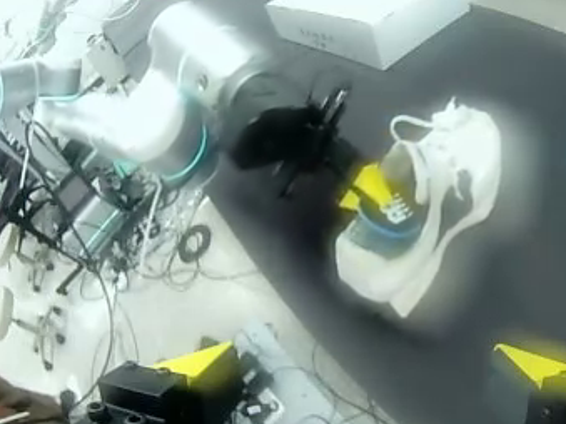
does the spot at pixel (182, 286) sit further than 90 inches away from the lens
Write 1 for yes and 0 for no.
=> 0
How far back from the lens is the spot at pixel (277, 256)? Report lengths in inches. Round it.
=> 19 inches, roughly.
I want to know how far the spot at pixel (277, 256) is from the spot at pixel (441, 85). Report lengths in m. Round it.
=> That's roughly 0.37 meters.
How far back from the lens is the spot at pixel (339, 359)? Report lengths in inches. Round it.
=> The camera is 14 inches from the spot at pixel (339, 359).
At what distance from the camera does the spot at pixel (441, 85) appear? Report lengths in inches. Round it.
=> Somewhere near 20 inches.
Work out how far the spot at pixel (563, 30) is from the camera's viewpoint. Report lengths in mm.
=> About 1428 millimeters from the camera.
